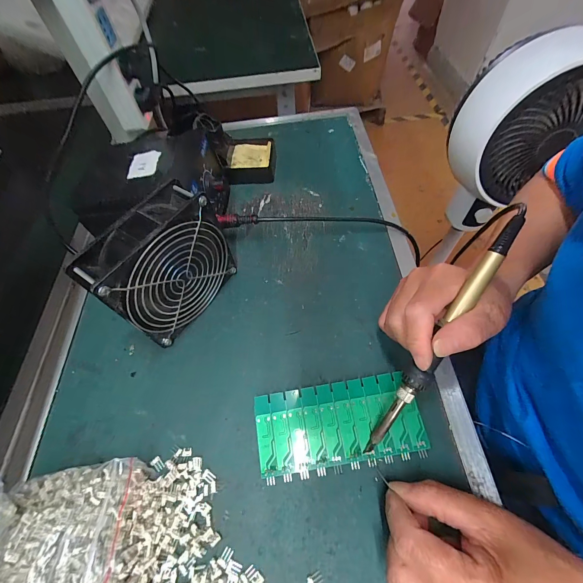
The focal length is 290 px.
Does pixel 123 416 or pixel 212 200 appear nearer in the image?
pixel 123 416

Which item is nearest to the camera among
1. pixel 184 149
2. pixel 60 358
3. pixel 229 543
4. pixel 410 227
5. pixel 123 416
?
pixel 229 543

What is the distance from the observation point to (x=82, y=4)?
1.077ft

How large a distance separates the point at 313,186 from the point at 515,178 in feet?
1.197

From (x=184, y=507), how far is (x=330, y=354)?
0.174 metres

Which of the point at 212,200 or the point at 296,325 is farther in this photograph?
the point at 212,200

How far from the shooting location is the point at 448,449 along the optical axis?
24.4cm

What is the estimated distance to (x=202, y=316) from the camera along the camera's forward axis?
1.049 feet

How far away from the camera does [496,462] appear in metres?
0.289

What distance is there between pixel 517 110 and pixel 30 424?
0.704 m

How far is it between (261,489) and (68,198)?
34.8cm

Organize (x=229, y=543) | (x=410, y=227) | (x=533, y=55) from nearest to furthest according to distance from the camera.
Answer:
(x=229, y=543), (x=533, y=55), (x=410, y=227)

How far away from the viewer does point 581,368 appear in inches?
8.46

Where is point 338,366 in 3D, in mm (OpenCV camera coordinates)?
(46, 73, 285)

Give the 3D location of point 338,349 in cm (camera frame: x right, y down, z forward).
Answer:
(4.7, 5.8, 29.2)

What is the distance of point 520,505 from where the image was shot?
26.7 centimetres

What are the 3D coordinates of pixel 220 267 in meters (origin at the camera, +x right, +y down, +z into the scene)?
(-0.076, -0.026, 0.315)

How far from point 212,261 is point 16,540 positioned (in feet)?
0.822

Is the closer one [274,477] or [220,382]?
[274,477]

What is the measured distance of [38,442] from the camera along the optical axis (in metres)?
0.266

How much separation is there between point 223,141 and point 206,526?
430 millimetres

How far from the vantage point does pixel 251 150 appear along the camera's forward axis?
0.429 metres

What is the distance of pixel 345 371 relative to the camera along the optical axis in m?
0.283
